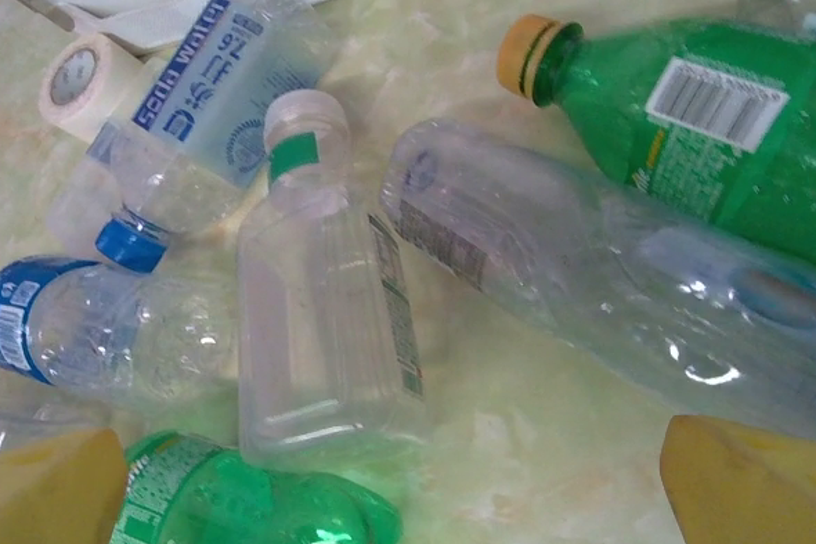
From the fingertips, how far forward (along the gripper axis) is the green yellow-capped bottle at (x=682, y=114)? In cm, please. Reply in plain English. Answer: In the gripper's forward direction, the gap from the tips to the green yellow-capped bottle at (x=682, y=114) measures 8.4 centimeters.
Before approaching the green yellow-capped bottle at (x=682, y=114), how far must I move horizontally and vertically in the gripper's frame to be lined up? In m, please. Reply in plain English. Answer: To line the gripper up with the green yellow-capped bottle at (x=682, y=114) in its own frame, it should move 0.084 meters to the right and 0.041 meters up.
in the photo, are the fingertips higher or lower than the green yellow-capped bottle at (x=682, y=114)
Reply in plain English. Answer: The fingertips are lower in the photo.
